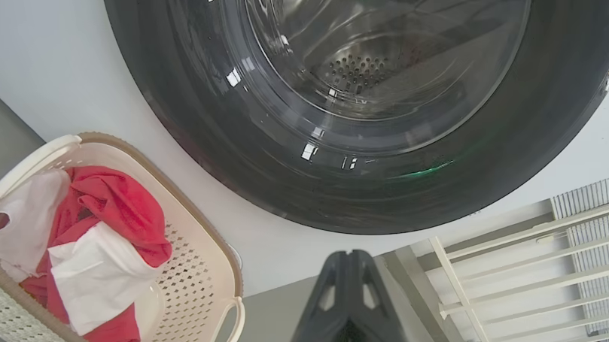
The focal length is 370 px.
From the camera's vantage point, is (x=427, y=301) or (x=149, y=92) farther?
(x=427, y=301)

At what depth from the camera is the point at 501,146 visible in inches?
15.61

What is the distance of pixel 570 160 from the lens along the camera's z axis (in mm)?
383

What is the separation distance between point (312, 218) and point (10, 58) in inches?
15.74

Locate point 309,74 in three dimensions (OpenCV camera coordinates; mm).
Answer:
(8, -113, 456)

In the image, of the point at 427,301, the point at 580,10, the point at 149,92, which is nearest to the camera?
the point at 580,10

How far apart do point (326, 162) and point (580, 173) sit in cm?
29.6

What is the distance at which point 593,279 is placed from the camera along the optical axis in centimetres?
138.2

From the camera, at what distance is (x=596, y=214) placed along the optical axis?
126.9cm

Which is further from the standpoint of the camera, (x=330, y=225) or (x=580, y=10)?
(x=330, y=225)

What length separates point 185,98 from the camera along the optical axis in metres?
0.434

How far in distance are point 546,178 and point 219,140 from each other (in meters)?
0.385

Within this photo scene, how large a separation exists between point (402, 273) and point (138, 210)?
4.632 feet

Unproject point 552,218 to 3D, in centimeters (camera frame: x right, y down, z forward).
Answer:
(99.5, 18.2, 135.2)

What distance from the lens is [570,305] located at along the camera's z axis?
1455mm

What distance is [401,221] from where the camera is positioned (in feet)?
1.463

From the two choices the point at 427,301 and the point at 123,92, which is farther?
the point at 427,301

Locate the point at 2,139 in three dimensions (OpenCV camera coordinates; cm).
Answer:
(-36.9, -3.7, 49.3)

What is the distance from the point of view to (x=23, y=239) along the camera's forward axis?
39.5 centimetres

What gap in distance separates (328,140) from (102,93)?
281mm

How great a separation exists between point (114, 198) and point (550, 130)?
17.84 inches

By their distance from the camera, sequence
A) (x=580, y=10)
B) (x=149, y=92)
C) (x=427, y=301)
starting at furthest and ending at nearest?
(x=427, y=301), (x=149, y=92), (x=580, y=10)

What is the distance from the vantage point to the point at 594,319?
1.453 metres
